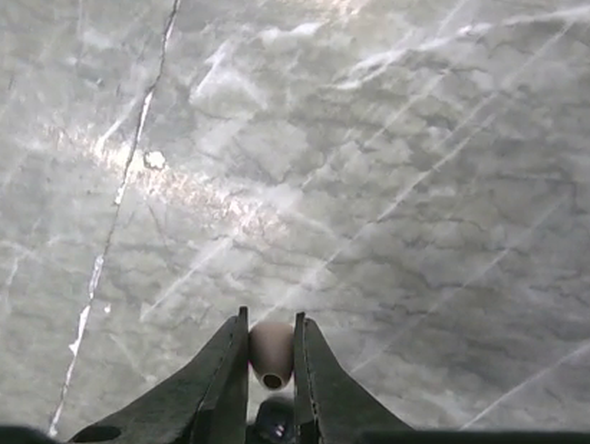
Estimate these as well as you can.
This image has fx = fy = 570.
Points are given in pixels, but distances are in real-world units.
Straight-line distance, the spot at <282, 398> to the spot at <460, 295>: 7.3cm.
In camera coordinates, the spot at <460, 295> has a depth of 18.0cm.
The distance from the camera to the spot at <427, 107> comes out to 17.0cm.
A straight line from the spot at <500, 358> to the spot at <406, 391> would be 3.3cm long.
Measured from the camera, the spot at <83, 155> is 19.8cm away.
